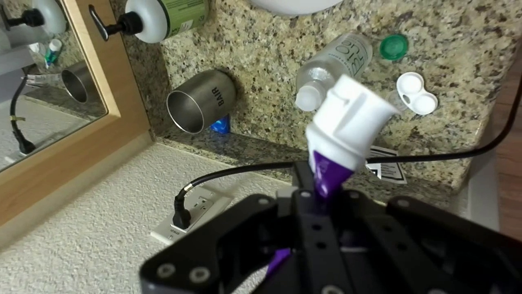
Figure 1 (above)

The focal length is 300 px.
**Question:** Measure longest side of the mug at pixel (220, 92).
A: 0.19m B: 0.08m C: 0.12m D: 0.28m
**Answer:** C

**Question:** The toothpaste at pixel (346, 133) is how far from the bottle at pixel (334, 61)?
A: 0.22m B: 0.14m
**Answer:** A

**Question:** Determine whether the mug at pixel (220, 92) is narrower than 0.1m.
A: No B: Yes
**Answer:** B

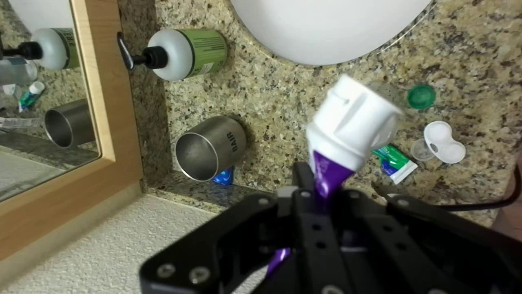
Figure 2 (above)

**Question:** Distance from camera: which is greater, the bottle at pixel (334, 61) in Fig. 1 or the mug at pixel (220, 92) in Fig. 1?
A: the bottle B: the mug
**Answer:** B

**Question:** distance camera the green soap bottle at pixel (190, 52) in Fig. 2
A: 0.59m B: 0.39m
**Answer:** B

